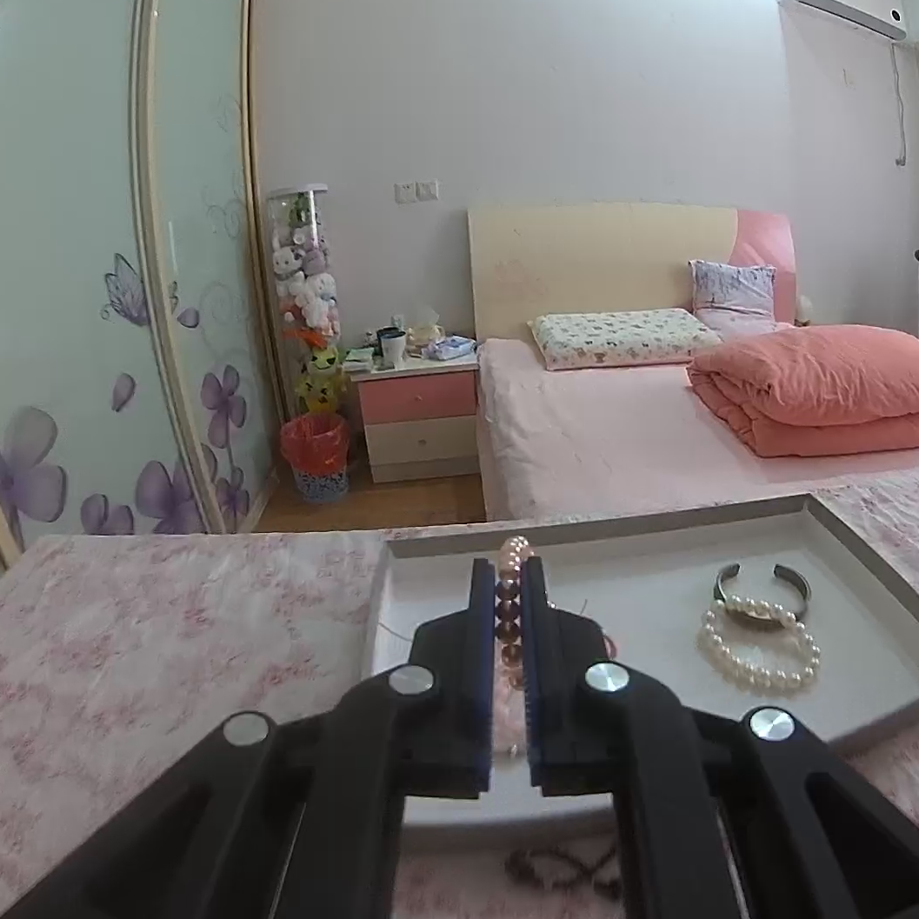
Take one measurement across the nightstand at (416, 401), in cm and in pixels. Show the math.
True size ≈ 46.3 cm
Endpoints: (412, 357), (424, 477)
Size in the image = √((424 - 412)² + (477 - 357)²) = 121 px
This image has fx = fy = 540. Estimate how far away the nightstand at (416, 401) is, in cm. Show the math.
Distance from the camera = focal length × true size / size in the image = 540 × 46.3 / 121 = 206.6 cm
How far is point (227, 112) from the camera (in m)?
1.537
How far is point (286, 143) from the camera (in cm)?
182.1
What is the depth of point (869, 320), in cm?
238.5
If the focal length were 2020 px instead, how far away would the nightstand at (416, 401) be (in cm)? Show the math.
Distance from the camera = focal length × true size / size in the image = 2020 × 46.3 / 121 = 772.9 cm
